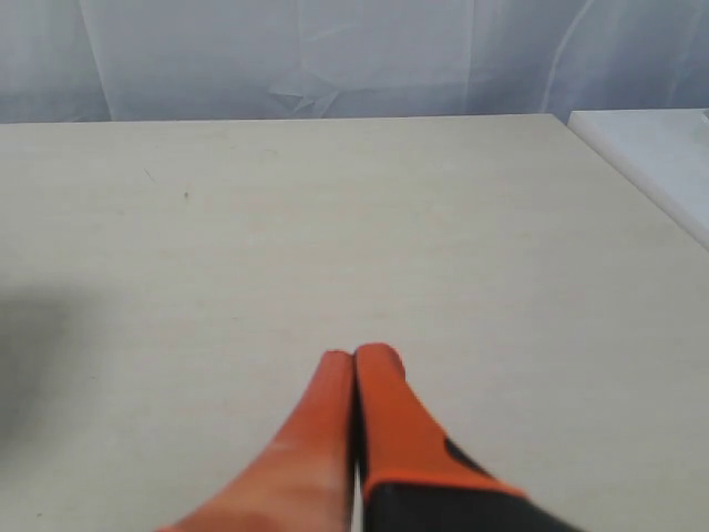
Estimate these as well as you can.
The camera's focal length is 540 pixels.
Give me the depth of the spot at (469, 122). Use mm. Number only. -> 686
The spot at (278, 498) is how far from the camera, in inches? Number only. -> 2.6
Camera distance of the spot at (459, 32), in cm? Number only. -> 69.9
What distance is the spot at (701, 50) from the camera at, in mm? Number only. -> 761
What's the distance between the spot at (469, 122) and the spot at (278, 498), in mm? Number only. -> 664
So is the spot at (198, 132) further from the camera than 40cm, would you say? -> yes
